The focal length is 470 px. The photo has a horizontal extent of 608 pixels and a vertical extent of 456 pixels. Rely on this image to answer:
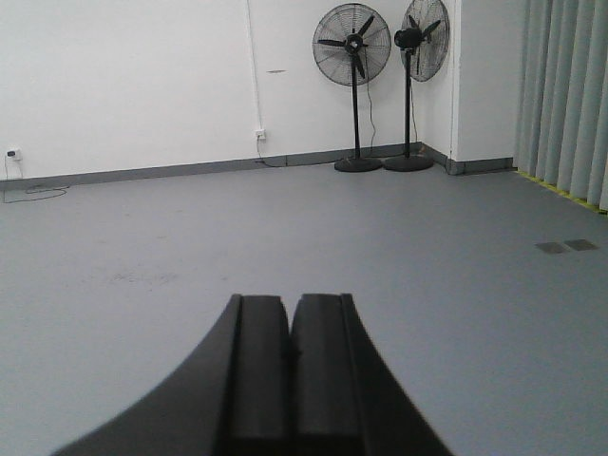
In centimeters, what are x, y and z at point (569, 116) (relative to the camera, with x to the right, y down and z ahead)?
(153.5, -54.1, 267.5)

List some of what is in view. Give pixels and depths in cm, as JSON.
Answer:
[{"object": "socket", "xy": [259, 134], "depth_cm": 395.5}, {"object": "white wall", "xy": [123, 76], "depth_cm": 374.1}]

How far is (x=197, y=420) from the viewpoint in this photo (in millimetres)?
79

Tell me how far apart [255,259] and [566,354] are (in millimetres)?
1356

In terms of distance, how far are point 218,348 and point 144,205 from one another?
3388 mm

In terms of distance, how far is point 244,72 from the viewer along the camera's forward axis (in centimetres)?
379.2

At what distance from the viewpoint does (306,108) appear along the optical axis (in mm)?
3922

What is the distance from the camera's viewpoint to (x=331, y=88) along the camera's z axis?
12.711ft

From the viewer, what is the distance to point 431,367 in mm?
1498

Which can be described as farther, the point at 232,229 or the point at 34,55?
the point at 34,55

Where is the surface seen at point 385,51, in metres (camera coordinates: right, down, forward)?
(0.701, -1.267, 3.730)

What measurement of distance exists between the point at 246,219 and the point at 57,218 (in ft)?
4.485

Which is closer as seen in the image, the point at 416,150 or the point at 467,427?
the point at 467,427

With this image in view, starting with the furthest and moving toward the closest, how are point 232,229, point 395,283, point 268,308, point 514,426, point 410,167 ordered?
point 410,167
point 232,229
point 395,283
point 514,426
point 268,308

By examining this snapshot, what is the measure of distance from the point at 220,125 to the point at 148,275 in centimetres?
194.3

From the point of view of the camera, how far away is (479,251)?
7.342 ft

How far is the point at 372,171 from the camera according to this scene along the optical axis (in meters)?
3.699

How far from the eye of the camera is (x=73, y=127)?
3.855 meters
